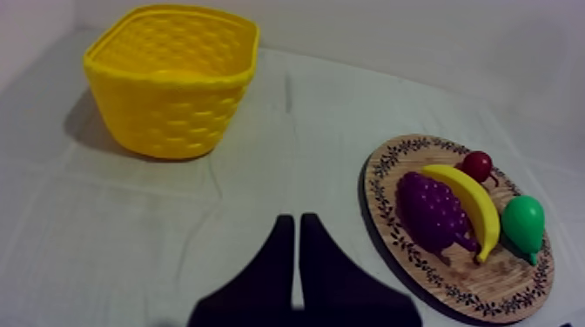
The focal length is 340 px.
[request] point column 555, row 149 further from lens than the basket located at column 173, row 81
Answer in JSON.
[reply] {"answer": true}
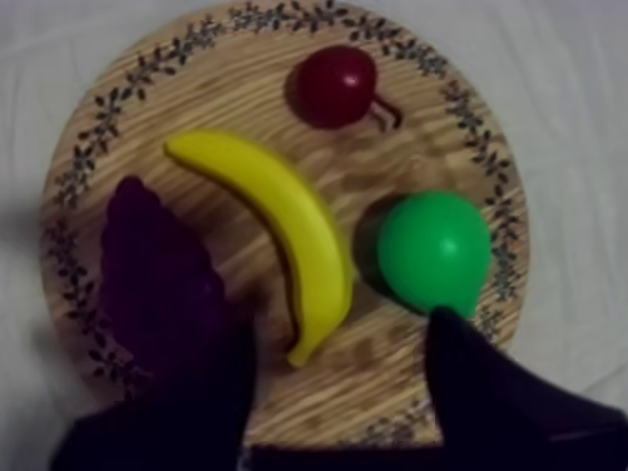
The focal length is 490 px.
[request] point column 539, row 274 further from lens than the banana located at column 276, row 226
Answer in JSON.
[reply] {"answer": true}
